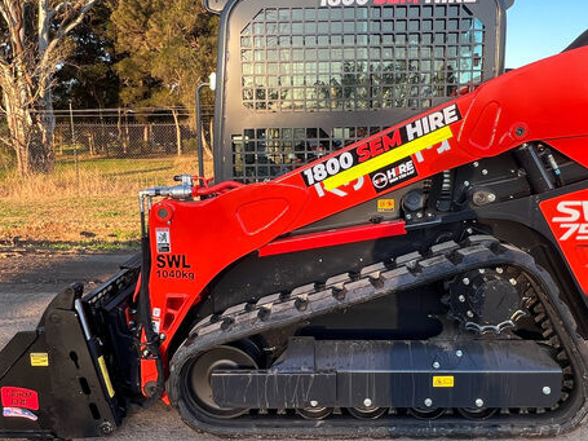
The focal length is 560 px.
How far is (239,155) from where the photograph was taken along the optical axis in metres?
3.78

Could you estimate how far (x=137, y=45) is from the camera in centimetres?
2881

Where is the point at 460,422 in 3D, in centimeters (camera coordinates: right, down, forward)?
(92, 110, 307)

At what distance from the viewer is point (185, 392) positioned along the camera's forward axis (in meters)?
3.24

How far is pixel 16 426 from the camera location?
10.5 ft

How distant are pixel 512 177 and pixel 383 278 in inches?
36.5

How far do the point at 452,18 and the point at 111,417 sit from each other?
3.12 metres

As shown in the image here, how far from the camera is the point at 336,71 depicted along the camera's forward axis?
3.66 metres

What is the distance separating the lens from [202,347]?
9.99ft

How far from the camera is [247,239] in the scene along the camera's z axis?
10.4 feet

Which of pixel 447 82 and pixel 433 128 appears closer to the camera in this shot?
pixel 433 128

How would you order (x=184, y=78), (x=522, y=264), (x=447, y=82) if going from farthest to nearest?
(x=184, y=78), (x=447, y=82), (x=522, y=264)

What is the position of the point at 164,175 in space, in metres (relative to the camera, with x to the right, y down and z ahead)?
(-4.31, -1.52, 18.96)

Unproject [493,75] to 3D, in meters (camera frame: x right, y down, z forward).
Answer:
(1.27, -0.92, 3.52)

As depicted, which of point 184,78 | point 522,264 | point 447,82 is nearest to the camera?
point 522,264

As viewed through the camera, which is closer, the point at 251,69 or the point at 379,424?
the point at 379,424

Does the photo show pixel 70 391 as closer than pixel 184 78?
Yes

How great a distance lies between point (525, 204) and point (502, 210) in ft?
0.40

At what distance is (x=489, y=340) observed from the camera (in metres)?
3.15

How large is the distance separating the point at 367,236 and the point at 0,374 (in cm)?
215

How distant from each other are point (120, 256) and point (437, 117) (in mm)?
5729

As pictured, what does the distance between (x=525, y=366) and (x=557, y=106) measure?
4.49 feet

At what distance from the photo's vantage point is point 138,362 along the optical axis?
3.39 meters
